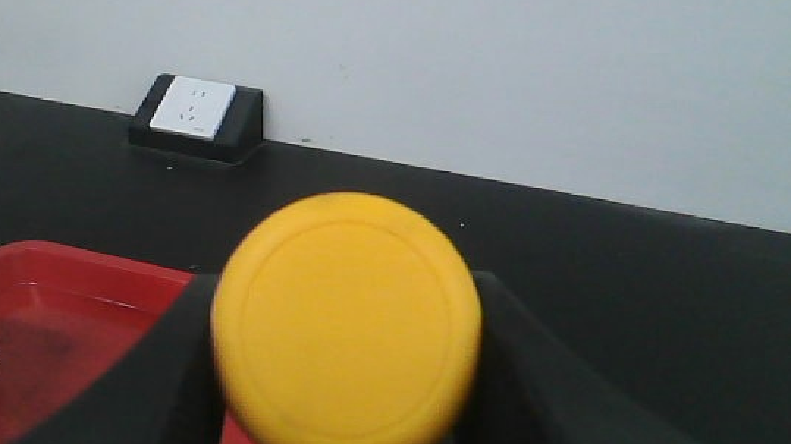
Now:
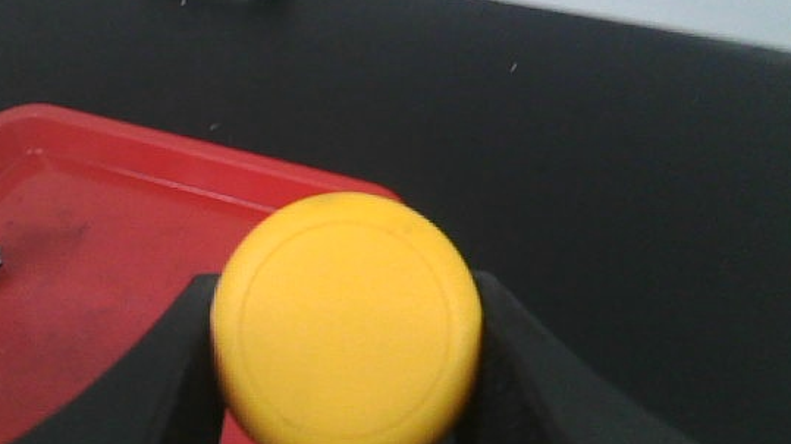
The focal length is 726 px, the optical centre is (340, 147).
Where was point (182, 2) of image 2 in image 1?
[169, 167]
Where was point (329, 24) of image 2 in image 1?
[300, 186]
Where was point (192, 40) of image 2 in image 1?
[177, 196]
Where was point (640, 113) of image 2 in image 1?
[575, 262]
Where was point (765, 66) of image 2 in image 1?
[680, 228]
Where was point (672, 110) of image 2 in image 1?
[603, 260]
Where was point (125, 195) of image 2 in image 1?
[111, 318]
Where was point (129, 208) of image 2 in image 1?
[114, 329]
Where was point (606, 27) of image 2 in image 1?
[543, 195]
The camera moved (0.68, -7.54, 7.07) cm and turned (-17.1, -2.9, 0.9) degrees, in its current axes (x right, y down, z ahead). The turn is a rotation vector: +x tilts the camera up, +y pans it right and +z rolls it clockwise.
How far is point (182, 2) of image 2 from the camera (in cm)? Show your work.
Match in image 1: (169, 167)
Lens distortion: small
Without the rotation = (169, 167) rotated by (17.1, 2.9, -0.9) degrees = (201, -51)
Parallax in y = -51 − 2 = -53 px
Pixels from centre = -51 − 147 = -198 px
Depth = (focal length × move down − pixels from centre × move ahead) ÷ parallax = (726 × (-7.54) − (-198) × 7.07) ÷ (-53) = (-5474.04 − (-1399.86)) ÷ (-53) = -4074.18 ÷ (-53) = 76.9 cm
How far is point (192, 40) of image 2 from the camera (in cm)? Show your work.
Match in image 1: (177, 196)
Lens distortion: small
Without the rotation = (177, 196) rotated by (17.1, 2.9, -0.9) degrees = (211, -21)
Parallax in y = -21 − 40 = -61 px
Pixels from centre = -21 − 147 = -168 px
Depth = (focal length × move down − pixels from centre × move ahead) ÷ parallax = (726 × (-7.54) − (-168) × 7.07) ÷ (-61) = (-5474.04 − (-1187.76)) ÷ (-61) = -4286.28 ÷ (-61) = 70.3 cm
